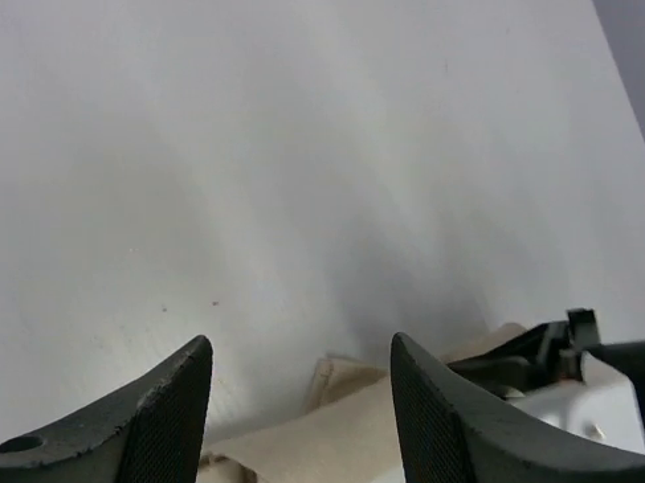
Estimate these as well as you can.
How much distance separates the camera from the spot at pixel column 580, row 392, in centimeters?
20.9
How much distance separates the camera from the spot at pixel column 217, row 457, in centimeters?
25.6
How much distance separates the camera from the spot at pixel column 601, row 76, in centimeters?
57.5
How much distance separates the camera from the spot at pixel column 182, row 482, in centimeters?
10.5
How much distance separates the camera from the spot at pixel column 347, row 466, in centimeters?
27.2
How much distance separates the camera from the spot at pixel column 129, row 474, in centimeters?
7.5
